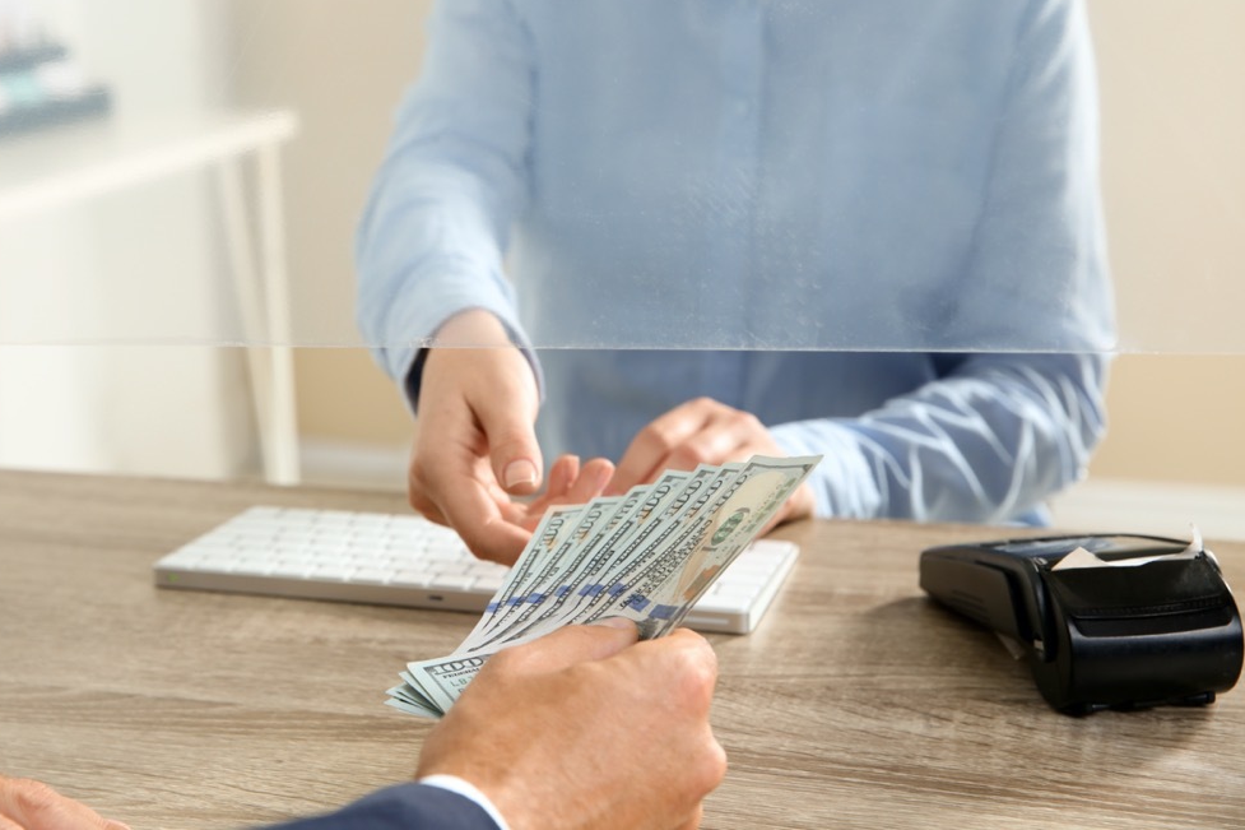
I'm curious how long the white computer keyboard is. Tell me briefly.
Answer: Looks like 0.275 metres.
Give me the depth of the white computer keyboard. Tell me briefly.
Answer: Around 1.046 metres.
